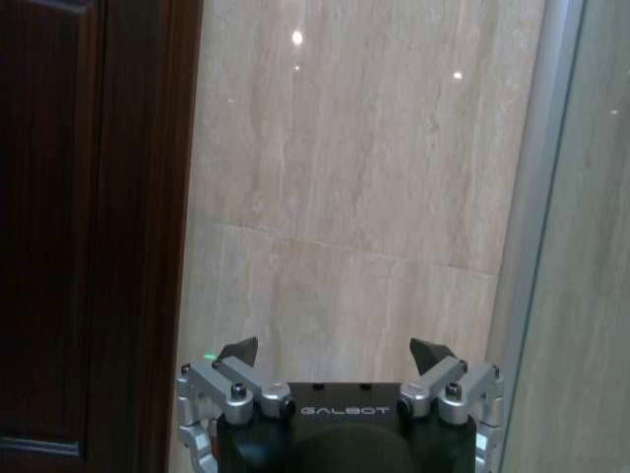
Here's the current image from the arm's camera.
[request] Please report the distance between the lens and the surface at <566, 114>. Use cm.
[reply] Roughly 48.4 centimeters.
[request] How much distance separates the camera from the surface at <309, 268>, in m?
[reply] Roughly 0.502 meters.
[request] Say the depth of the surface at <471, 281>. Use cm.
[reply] Roughly 53.2 centimeters.
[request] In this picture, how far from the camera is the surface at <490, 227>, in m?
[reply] Roughly 0.527 meters.
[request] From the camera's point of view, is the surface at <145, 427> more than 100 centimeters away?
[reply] No.
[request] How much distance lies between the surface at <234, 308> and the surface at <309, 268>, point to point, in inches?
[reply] Roughly 4.9 inches.
